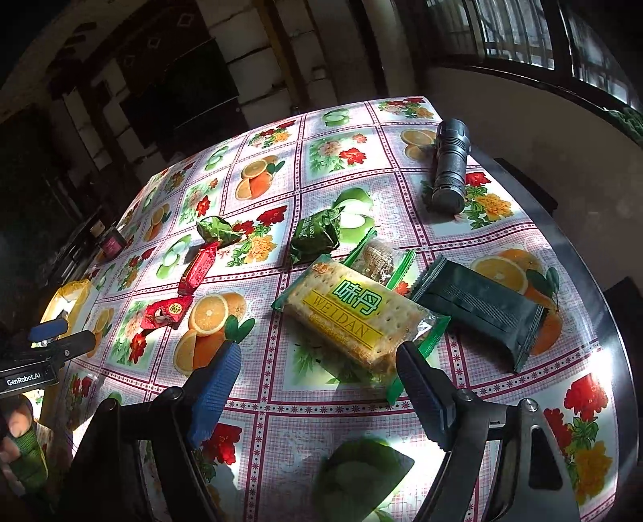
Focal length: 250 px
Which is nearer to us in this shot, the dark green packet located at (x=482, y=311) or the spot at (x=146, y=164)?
The dark green packet located at (x=482, y=311)
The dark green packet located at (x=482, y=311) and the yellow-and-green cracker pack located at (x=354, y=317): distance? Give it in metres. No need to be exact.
About 0.08 m
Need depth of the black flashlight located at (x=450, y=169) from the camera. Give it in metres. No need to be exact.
About 0.20 m
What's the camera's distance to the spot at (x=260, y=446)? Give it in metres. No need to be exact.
About 0.12 m
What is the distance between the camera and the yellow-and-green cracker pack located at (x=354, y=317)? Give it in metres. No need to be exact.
About 0.14 m
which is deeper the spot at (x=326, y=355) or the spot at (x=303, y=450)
The spot at (x=326, y=355)
